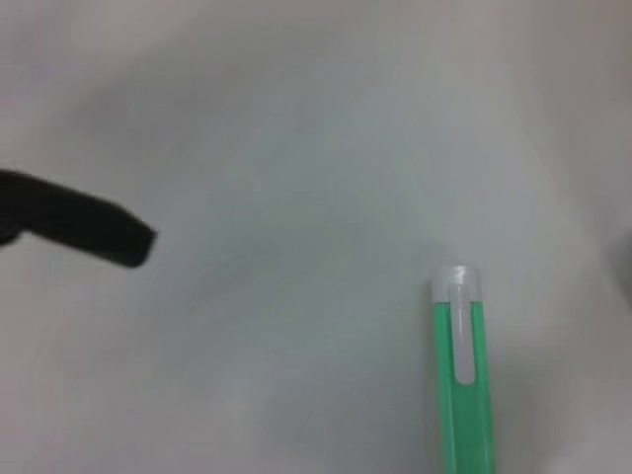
please estimate depth for the spot at pixel x=226, y=111
Use metres. -> 0.228 metres.
Can you tell how far the spot at pixel x=379, y=134 is from the camera (metres)? -> 0.220 metres.
How far from the camera would you say the spot at pixel x=342, y=201 is (metres)? -> 0.215 metres.
Is the gap between the camera and the spot at pixel x=21, y=153 smaller than 0.4 metres? -> Yes.
Compute the norm of the vector from the spot at pixel x=379, y=134 to the spot at pixel x=226, y=111. Use metres. -> 0.059 metres.
From the camera, how far is the spot at pixel x=607, y=378 (metres)? -> 0.193 metres.
Could you tell me how far apart the spot at pixel x=607, y=378 and the spot at pixel x=90, y=414 really are (metres)? -> 0.172 metres.
